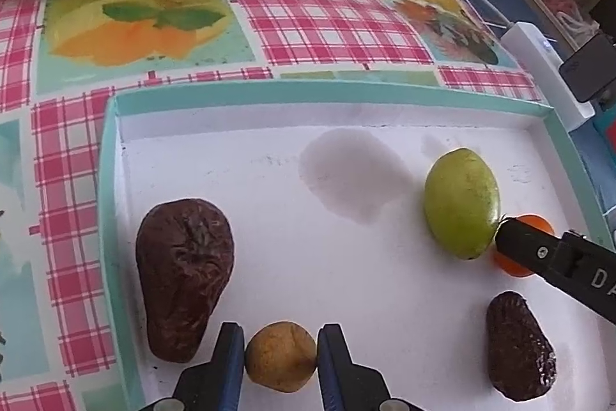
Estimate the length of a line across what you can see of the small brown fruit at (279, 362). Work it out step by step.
Physical size ≈ 2.3 cm
Opposite edges: (269, 389), (295, 323)
Size in the image = √((295 - 269)² + (389 - 323)²) = 71 px
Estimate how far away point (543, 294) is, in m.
0.20
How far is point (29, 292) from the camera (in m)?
0.13
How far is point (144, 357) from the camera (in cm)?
12.6
